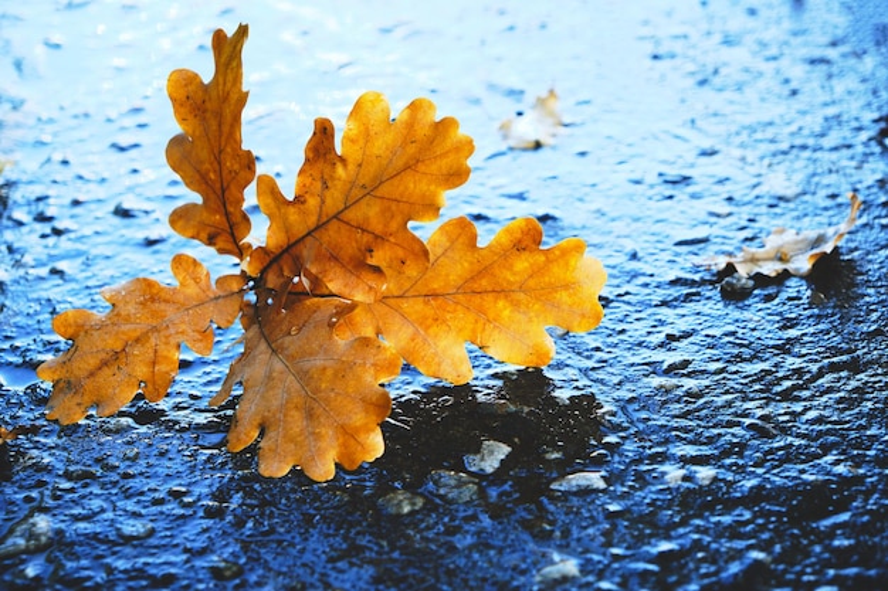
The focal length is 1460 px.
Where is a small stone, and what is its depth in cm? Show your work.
Location: (580, 482)
Edges: (549, 485), (605, 481)
Size in the image = √((605 − 549)² + (485 − 481)²) = 56 px
Actual size ≈ 1.6 cm
Depth = focal length × actual size ÷ size in the image = 1460 × 1.6 ÷ 56 = 41.7 cm
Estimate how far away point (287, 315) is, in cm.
44.6
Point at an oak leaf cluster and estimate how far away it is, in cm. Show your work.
Location: (322, 281)
Edges: (54, 323), (582, 243)
Size in the image = √((582 − 54)² + (323 − 243)²) = 534 px
Actual size ≈ 16.2 cm
Depth = focal length × actual size ÷ size in the image = 1460 × 16.2 ÷ 534 = 44.3 cm
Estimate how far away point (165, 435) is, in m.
0.458
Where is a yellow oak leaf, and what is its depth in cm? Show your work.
Location: (485, 301)
Edges: (338, 332), (605, 275)
Size in the image = √((605 − 338)² + (332 − 275)²) = 273 px
Actual size ≈ 8.4 cm
Depth = focal length × actual size ÷ size in the image = 1460 × 8.4 ÷ 273 = 44.9 cm
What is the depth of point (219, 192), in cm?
44.7
